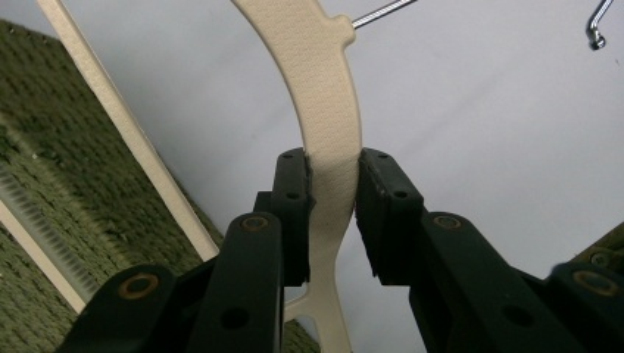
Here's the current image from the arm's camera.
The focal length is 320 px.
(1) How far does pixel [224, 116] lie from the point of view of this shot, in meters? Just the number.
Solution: 0.262
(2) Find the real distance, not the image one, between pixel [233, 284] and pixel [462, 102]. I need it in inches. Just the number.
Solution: 10.4
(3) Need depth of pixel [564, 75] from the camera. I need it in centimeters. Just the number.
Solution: 26.3
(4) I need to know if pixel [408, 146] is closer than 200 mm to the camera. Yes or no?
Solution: no
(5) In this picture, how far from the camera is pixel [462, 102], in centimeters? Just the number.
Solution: 26.4
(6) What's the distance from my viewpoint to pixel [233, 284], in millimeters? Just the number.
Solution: 56
